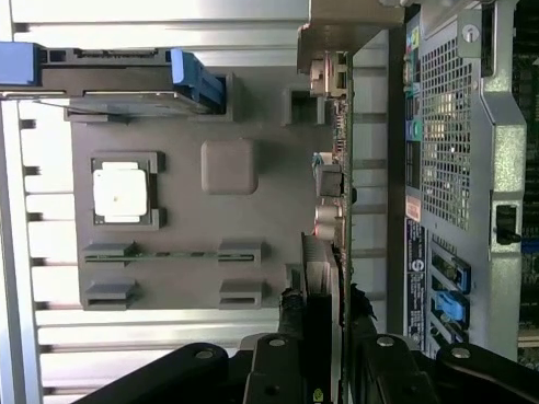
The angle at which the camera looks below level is 81 degrees.
